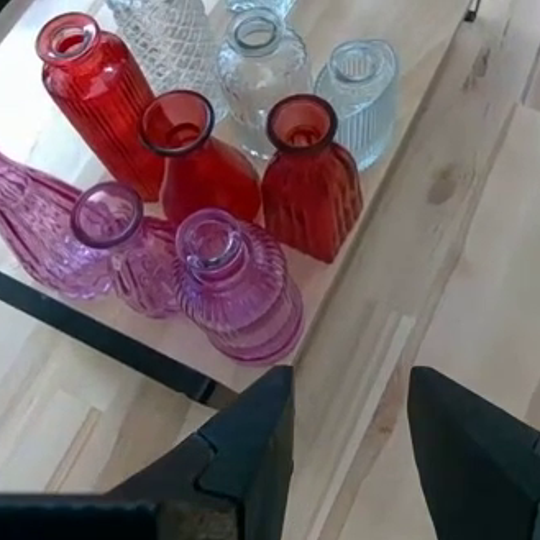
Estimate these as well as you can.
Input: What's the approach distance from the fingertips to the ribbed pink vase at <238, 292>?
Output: Around 14.6 cm to go.
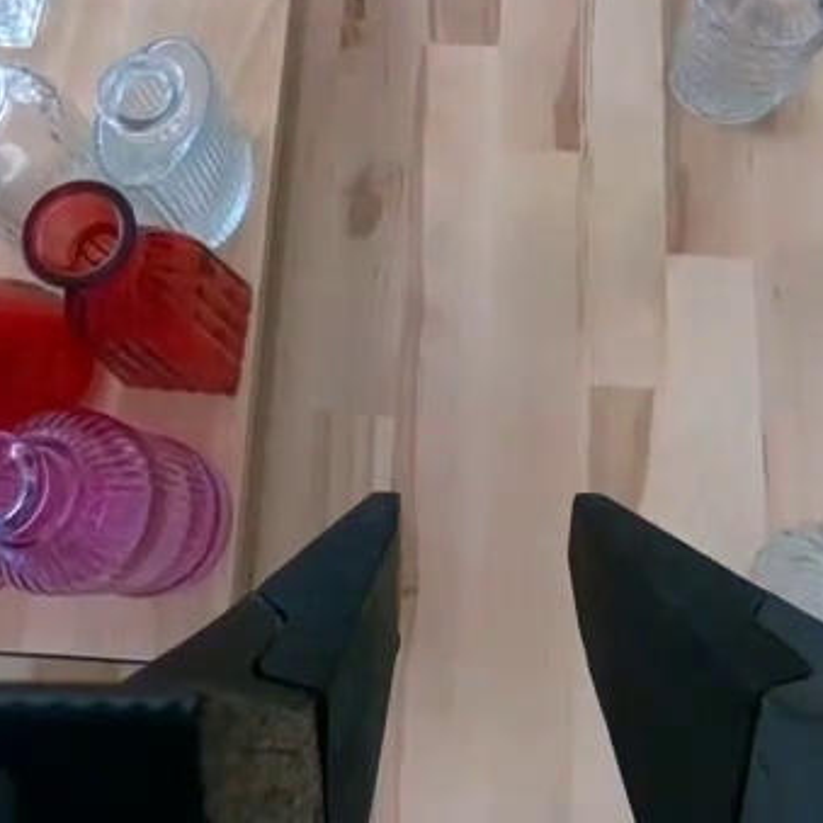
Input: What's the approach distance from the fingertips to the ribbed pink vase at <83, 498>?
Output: Around 11.3 cm to go.
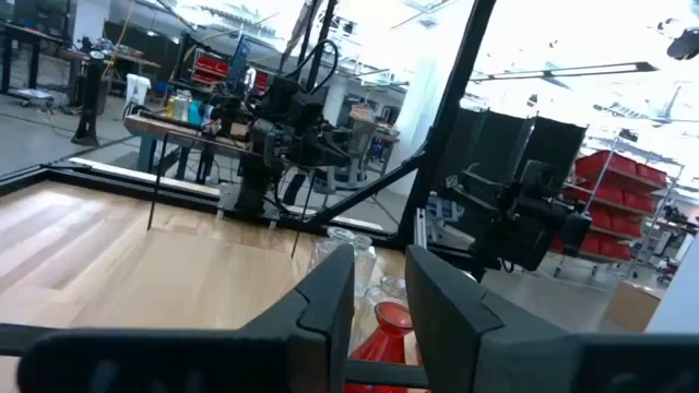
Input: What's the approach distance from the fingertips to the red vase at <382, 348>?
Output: Around 16.2 cm to go.
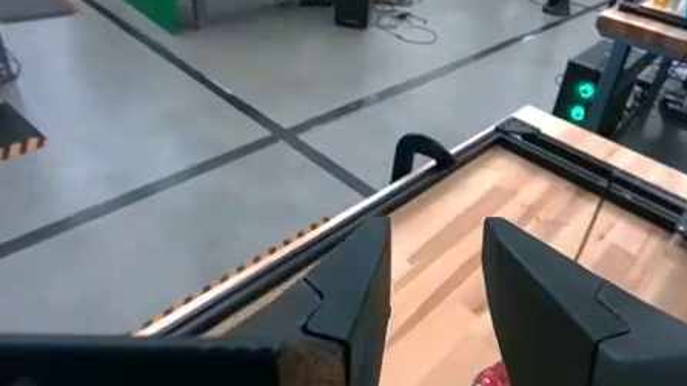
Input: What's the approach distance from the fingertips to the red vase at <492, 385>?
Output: Around 13.5 cm to go.
